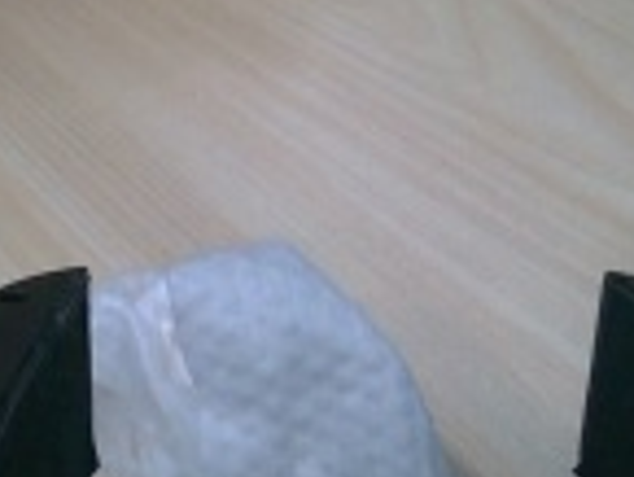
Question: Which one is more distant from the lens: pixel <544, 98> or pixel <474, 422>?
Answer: From the camera's viewpoint, the farther of pixel <544, 98> and pixel <474, 422> is pixel <544, 98>.

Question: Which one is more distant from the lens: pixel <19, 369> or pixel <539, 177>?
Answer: From the camera's viewpoint, the farther of pixel <19, 369> and pixel <539, 177> is pixel <539, 177>.

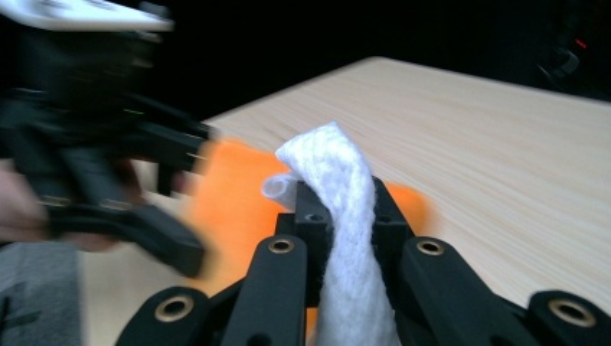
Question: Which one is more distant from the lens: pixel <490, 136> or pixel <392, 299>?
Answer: From the camera's viewpoint, the farther of pixel <490, 136> and pixel <392, 299> is pixel <490, 136>.

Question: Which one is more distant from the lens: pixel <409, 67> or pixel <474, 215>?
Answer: From the camera's viewpoint, the farther of pixel <409, 67> and pixel <474, 215> is pixel <409, 67>.

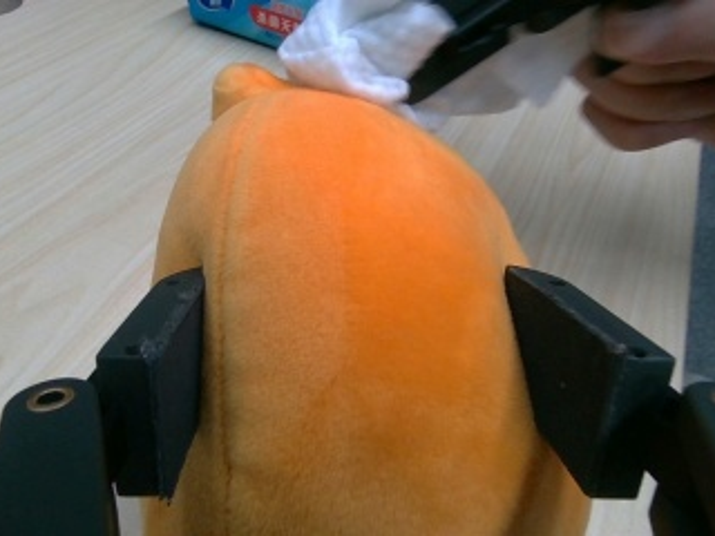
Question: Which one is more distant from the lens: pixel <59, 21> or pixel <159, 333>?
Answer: From the camera's viewpoint, the farther of pixel <59, 21> and pixel <159, 333> is pixel <59, 21>.

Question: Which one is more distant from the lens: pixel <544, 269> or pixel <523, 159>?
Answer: From the camera's viewpoint, the farther of pixel <544, 269> and pixel <523, 159> is pixel <523, 159>.

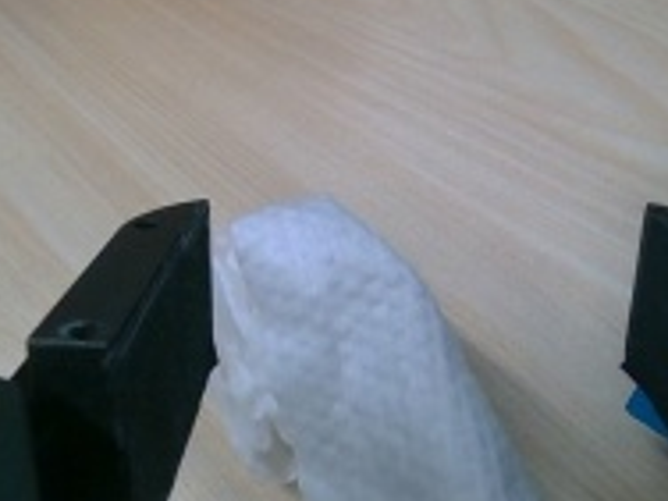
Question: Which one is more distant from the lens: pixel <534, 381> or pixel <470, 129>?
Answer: From the camera's viewpoint, the farther of pixel <534, 381> and pixel <470, 129> is pixel <470, 129>.

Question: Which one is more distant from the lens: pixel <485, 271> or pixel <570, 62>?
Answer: From the camera's viewpoint, the farther of pixel <485, 271> and pixel <570, 62> is pixel <570, 62>.

